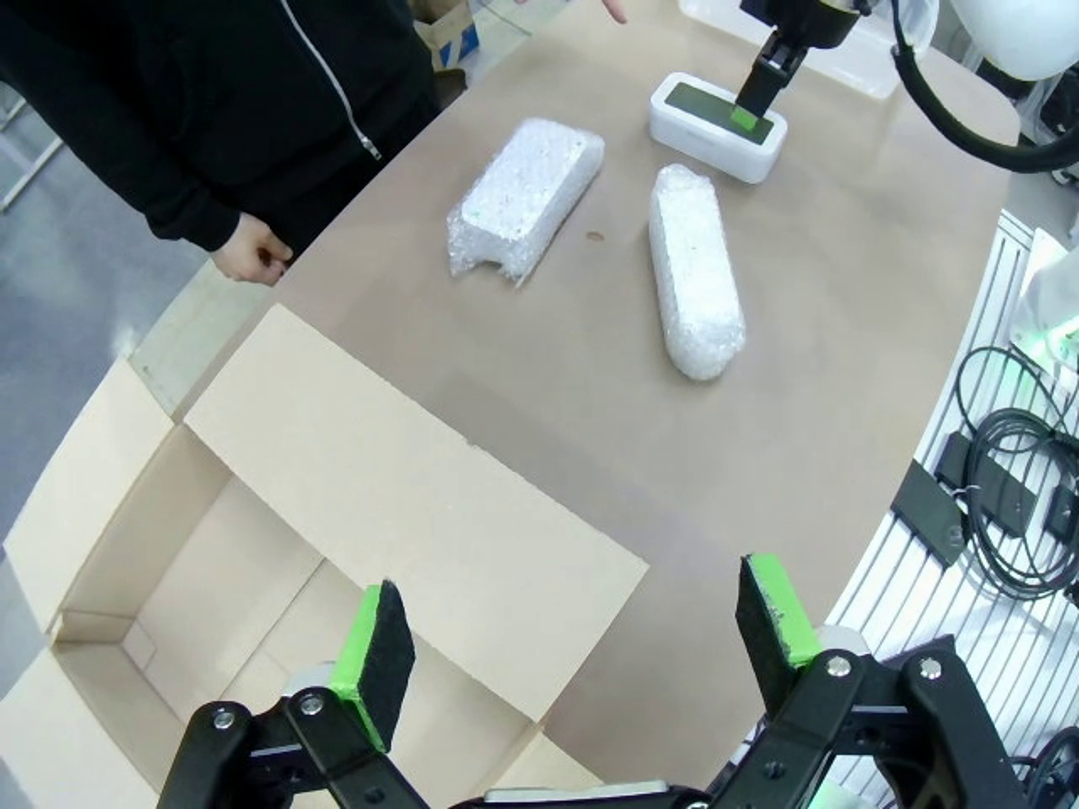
The bundles have a width of 85 millimetres.
From the bundles located at (526, 198) to the clock located at (720, 127) it is 209 millimetres.
